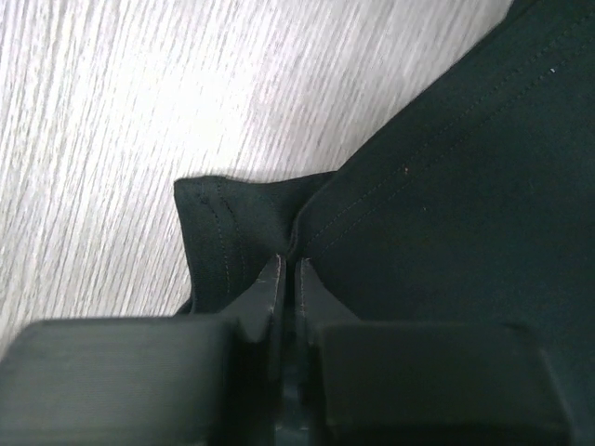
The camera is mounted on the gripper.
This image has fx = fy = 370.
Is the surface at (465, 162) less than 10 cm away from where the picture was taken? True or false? false
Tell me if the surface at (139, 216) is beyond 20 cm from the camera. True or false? false
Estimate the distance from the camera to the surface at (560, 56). around 13.2 cm
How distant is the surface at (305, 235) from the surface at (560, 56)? around 11.6 cm
